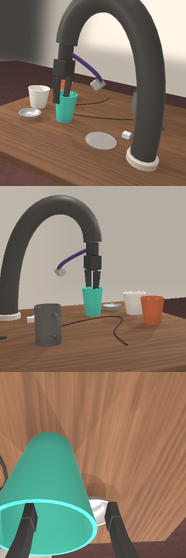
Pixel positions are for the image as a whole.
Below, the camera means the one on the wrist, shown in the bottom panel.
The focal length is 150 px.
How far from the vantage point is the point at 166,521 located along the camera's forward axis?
0.34 metres

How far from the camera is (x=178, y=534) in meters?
2.25

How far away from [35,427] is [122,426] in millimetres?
100

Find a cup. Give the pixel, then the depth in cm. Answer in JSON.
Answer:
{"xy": [47, 483], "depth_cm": 9.7}

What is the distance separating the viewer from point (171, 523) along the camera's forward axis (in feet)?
1.15

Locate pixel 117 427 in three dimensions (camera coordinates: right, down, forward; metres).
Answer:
(0.027, -0.043, 0.184)

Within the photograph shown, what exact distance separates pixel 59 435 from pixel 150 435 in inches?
4.30

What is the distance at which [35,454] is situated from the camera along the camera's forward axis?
5.00 inches

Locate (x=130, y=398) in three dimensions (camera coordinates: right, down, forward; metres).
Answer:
(0.037, -0.068, 0.165)

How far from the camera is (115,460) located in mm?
215

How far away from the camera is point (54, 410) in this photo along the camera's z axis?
0.16m

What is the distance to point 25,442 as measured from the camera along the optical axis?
17.5 centimetres

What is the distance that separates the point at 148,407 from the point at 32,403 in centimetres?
12.3

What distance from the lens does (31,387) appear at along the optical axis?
13.9 cm
